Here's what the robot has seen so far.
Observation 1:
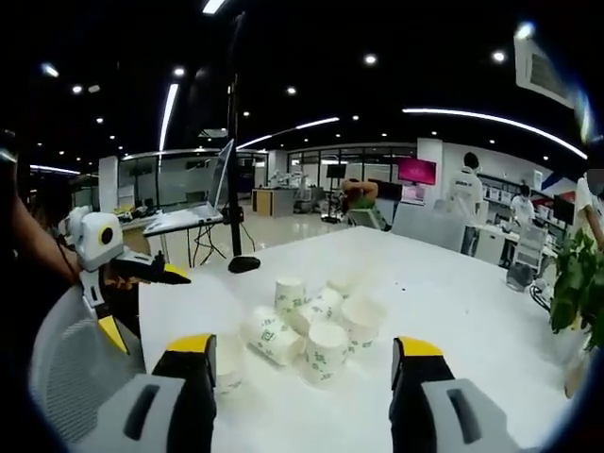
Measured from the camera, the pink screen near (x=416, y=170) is two hundred forty-nine centimetres away.
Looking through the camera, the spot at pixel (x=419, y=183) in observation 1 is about two hundred sixty-five centimetres away.
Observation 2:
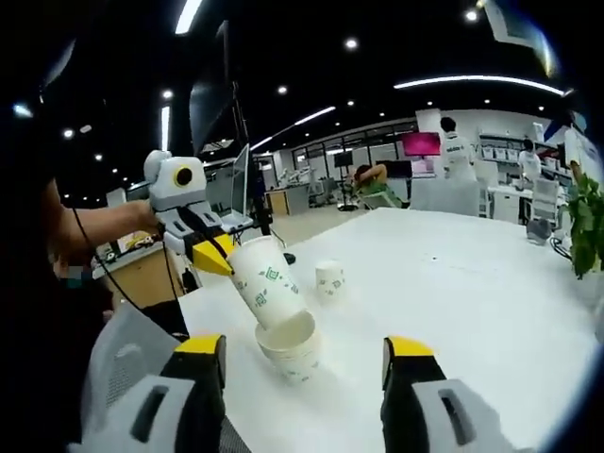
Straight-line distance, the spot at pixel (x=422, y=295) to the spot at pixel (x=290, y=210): four hundred eighty-two centimetres.
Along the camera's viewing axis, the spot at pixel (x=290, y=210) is five hundred five centimetres out.
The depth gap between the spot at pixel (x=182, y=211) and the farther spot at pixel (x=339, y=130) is four hundred eighty-seven centimetres.
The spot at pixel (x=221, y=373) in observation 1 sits eighteen centimetres from the camera.
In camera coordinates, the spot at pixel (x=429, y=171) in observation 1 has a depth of two hundred forty-one centimetres.
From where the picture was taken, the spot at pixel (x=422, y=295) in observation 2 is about thirty-six centimetres away.
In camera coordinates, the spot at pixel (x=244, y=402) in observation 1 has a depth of nineteen centimetres.
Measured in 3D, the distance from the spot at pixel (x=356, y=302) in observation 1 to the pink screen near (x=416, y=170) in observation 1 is two hundred ninety-six centimetres.
